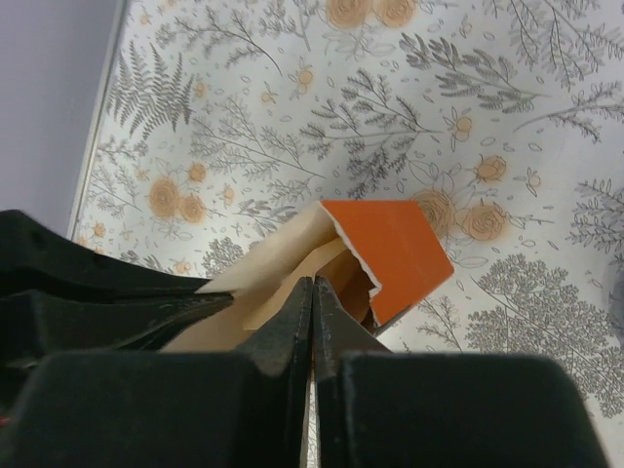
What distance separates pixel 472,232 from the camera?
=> 28.7 cm
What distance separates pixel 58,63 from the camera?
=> 45.2 cm
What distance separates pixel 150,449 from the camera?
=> 2.9 cm
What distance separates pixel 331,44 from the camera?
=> 31.6 cm
